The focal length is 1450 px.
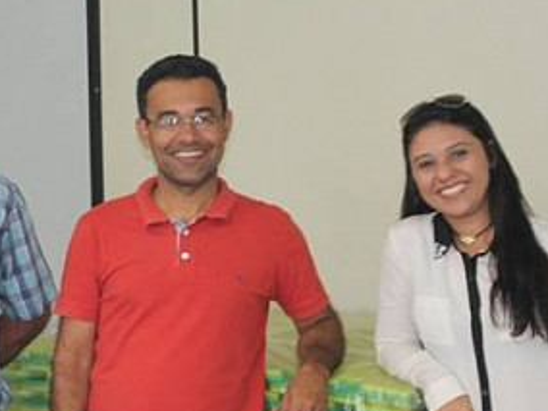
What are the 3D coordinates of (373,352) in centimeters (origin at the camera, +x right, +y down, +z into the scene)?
(26, 38, 380)

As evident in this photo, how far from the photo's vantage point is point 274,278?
11.4ft

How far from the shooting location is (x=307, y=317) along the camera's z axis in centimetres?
355

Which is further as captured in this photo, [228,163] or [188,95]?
[228,163]

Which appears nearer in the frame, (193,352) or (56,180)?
(193,352)

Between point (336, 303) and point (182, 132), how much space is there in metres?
1.59

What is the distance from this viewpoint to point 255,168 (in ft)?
16.3

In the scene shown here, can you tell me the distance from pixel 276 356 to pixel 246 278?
424mm

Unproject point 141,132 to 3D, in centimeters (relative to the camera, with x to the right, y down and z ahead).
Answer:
(-31, -17, 345)

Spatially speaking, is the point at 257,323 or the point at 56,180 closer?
the point at 257,323

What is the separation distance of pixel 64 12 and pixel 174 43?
0.52 metres

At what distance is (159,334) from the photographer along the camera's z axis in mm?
3344

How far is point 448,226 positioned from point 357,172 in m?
1.48

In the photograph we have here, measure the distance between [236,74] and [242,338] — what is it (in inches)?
69.7

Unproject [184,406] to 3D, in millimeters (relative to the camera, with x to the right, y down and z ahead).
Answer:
(-205, 459, 3305)

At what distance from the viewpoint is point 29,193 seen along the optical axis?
17.9 feet

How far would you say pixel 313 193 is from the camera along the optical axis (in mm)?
4843

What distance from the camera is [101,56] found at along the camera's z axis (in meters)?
5.31

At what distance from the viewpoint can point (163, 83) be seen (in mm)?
3414

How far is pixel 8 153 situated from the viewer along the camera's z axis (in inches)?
217

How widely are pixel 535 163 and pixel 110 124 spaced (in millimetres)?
1640
